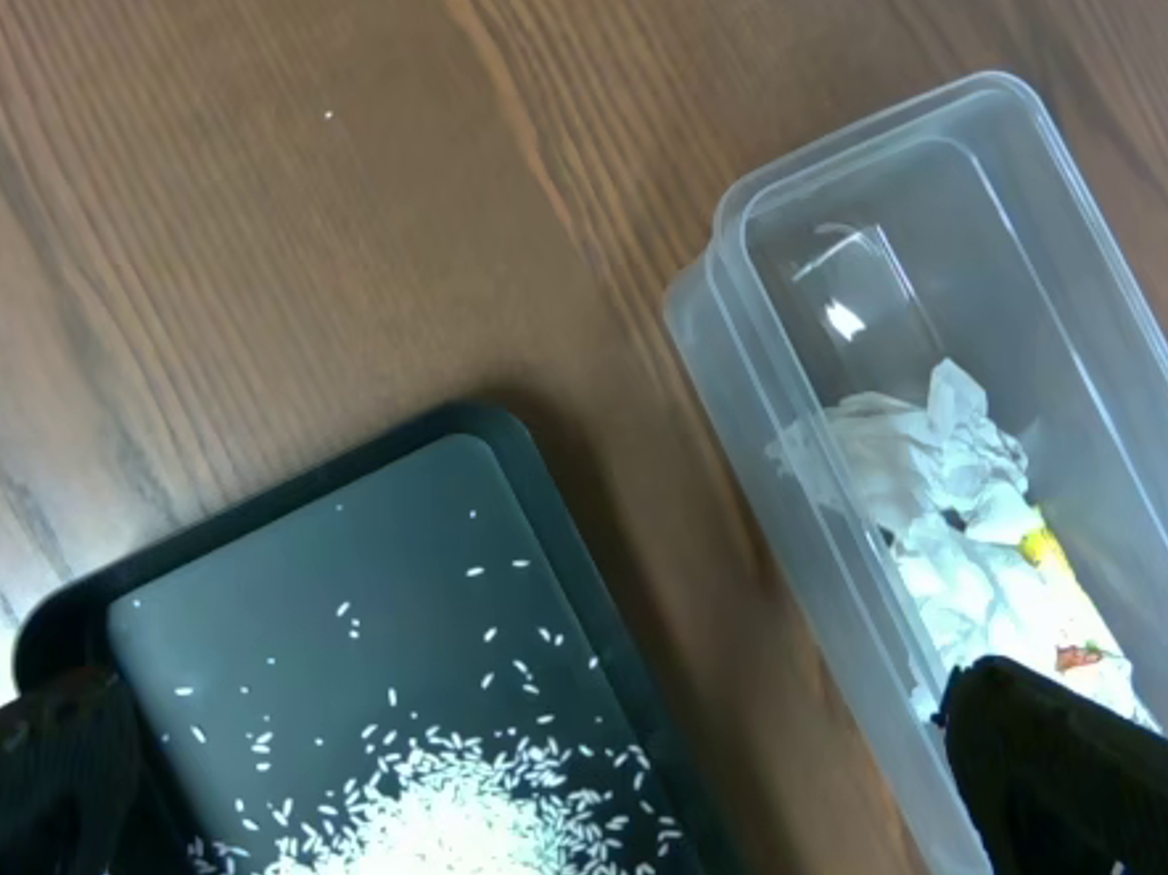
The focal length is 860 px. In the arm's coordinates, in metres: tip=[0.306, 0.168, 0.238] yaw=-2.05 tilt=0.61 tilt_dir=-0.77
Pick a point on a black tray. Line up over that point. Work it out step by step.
Black tray: pixel (249, 662)
Where the gripper would land: (406, 565)
Offset right in the image ~ -0.058 m
Offset up in the image ~ -0.036 m
Image right, in the arm's axes = (cos(yaw), sin(yaw)) = (cos(-2.05), sin(-2.05)) = (-0.461, -0.887)
Image up, in the arm's axes = (-sin(yaw), cos(yaw)) = (0.887, -0.461)
Move = offset right * image right + offset up * image up = -0.058 * (-0.461, -0.887) + (-0.036) * (0.887, -0.461) = (-0.005, 0.068) m
Target = tip + move = (0.306, 0.168) + (-0.005, 0.068) = (0.301, 0.236) m
Distance to move = sqrt((-0.005)**2 + 0.068**2) = 0.068 m
Lined up before the move (within 0.02 m)? 0.068 >= 0.02, so no
